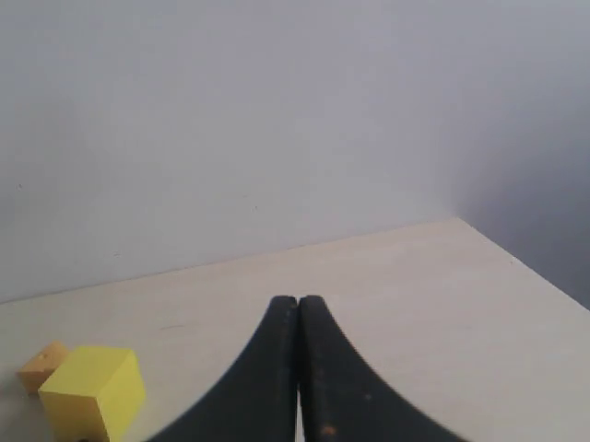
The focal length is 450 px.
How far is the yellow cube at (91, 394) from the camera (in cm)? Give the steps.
Actual size: about 9.4 cm
Opposite edges: (39, 394), (144, 394)
Apparent size = 144 - 39 = 105 px
Depth = focal length * actual size / apparent size = 450 * 9.4 / 105 = 40.3 cm
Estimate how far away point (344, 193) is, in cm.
70.3
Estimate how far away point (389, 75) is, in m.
0.640
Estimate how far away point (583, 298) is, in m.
0.920
